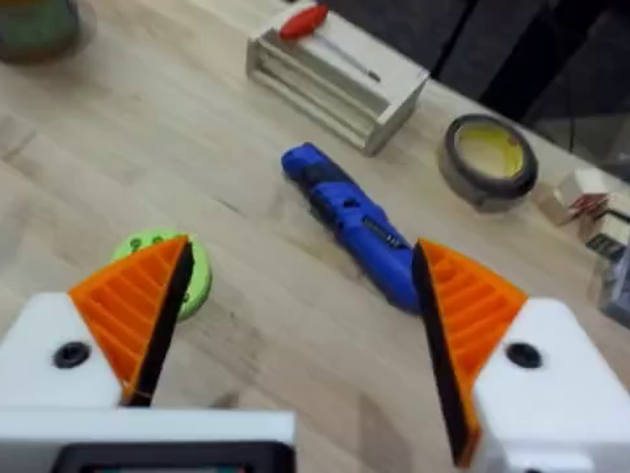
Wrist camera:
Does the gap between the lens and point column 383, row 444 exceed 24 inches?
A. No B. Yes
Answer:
A. No
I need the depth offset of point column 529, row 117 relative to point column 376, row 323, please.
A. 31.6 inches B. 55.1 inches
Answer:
B. 55.1 inches
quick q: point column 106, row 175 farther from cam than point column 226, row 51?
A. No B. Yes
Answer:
A. No
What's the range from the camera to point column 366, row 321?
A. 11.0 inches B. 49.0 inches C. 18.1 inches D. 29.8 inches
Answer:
C. 18.1 inches
